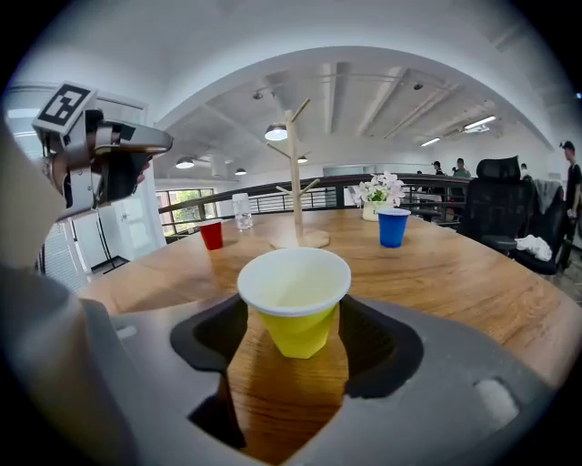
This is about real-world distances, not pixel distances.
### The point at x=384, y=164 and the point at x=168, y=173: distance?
8.81m

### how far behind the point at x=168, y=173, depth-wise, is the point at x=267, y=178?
3.36m

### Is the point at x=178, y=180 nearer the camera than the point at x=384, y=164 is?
yes

